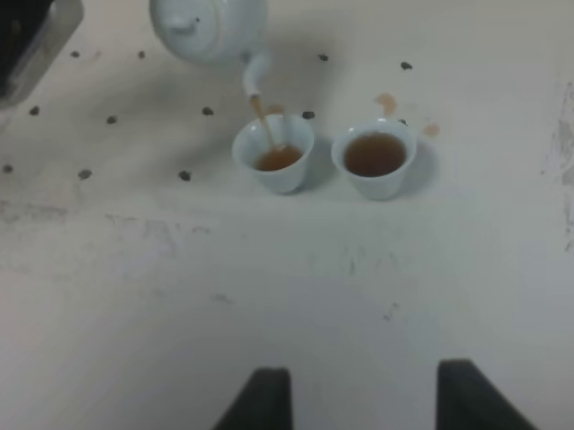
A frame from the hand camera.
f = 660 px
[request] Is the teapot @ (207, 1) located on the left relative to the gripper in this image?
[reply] Yep
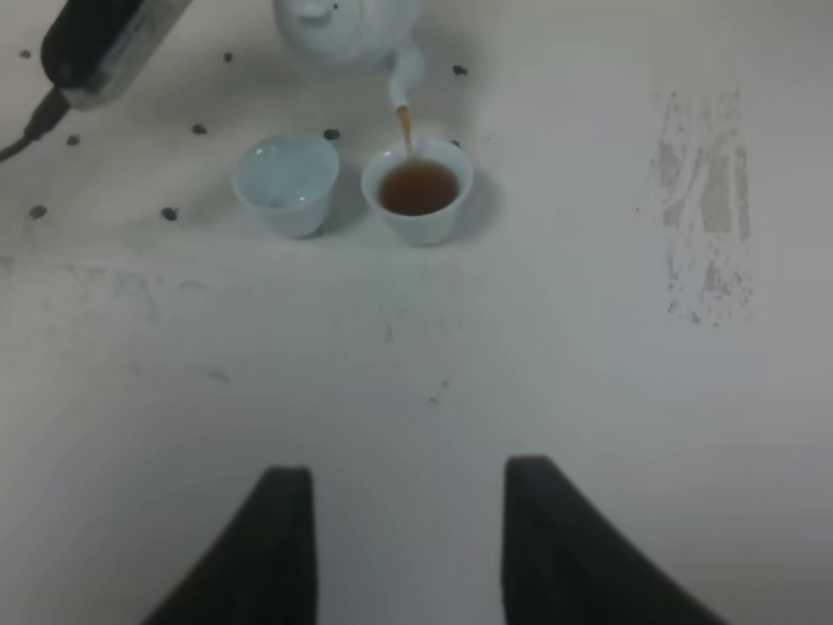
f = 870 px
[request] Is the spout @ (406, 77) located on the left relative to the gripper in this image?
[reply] Nope
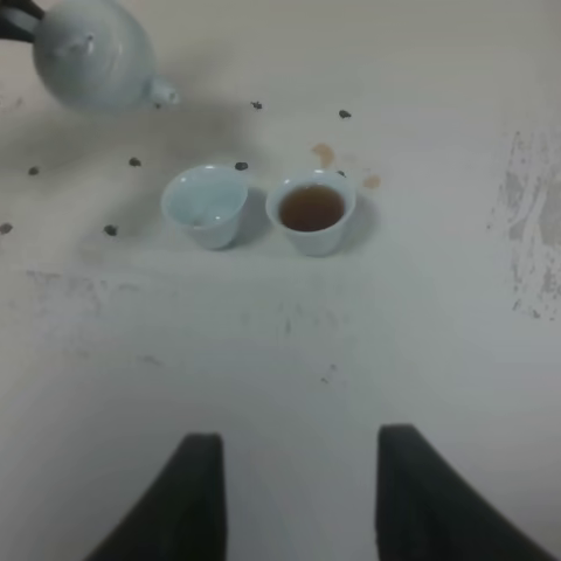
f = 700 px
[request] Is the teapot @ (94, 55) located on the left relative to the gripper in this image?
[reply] Yep
